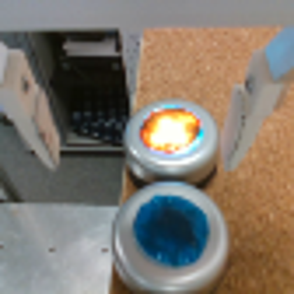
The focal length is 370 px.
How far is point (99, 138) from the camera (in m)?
1.687
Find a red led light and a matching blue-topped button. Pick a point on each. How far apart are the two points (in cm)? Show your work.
Red led light: at (176, 134), depth: about 25.5 cm
Matching blue-topped button: at (173, 232), depth: about 20.5 cm
Difference in the image plane: about 5.7 cm
Depth difference = 25.5 - 20.5 = 5.0 cm
Total distance = sqrt(difference in the image plane^2 + depth difference^2) = sqrt(5.7^2 + 5.0^2) = 7.6 cm
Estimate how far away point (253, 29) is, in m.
0.390
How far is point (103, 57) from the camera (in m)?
1.584
